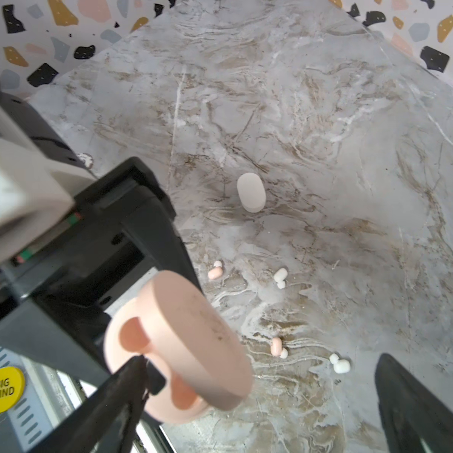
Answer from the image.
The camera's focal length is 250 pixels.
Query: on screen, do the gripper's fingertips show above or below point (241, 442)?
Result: Above.
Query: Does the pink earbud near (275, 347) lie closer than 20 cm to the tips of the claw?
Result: No.
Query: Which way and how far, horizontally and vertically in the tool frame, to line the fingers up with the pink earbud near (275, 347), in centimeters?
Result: 2.1 cm to the right; 19.9 cm down.
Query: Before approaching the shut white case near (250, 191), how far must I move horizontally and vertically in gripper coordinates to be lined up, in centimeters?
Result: 1.3 cm to the left; 4.8 cm down.
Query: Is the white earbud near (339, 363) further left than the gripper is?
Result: No.
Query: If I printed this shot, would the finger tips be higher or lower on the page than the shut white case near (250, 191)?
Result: Lower.
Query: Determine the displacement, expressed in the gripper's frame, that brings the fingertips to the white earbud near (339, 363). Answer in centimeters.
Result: 10.4 cm to the right; 21.2 cm down; 15.5 cm forward.
